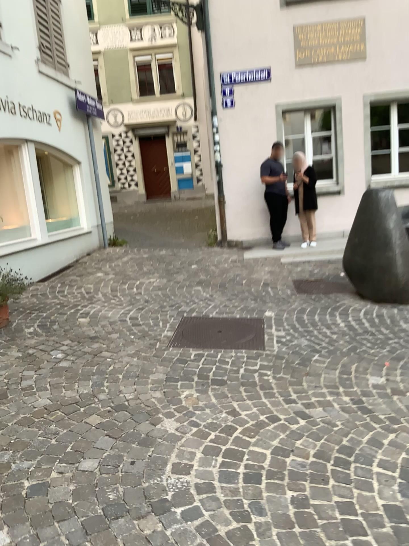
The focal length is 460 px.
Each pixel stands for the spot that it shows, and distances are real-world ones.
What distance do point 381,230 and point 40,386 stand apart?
352 cm

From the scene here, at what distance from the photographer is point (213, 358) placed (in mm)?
3576

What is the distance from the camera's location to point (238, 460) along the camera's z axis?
7.64 feet

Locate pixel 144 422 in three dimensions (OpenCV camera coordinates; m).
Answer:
(-0.36, 0.89, 2.68)

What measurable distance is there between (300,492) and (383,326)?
7.93 ft

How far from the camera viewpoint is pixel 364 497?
2.10m

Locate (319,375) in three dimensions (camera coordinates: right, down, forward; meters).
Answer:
(0.82, 0.74, 3.27)

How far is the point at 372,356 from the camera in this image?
3.56 metres

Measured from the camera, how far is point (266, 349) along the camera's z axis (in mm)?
3725

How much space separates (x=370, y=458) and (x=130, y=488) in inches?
48.8

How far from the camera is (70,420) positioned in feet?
8.82

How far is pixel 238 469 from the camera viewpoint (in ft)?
7.41

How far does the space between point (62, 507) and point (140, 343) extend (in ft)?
6.39

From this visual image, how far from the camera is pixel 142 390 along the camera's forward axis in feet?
10.1

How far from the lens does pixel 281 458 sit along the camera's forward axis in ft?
7.69

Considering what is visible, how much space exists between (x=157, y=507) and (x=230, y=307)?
114 inches

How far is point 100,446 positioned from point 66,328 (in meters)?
1.97

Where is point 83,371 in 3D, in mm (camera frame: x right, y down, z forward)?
(-900, 733, 3355)
